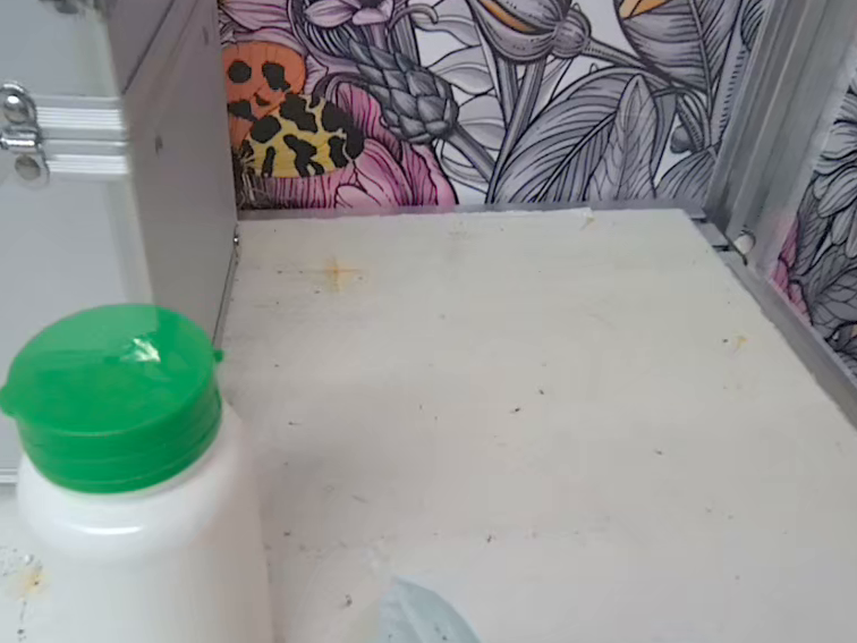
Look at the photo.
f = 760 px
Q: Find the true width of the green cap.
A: Approx. 4.0 cm.
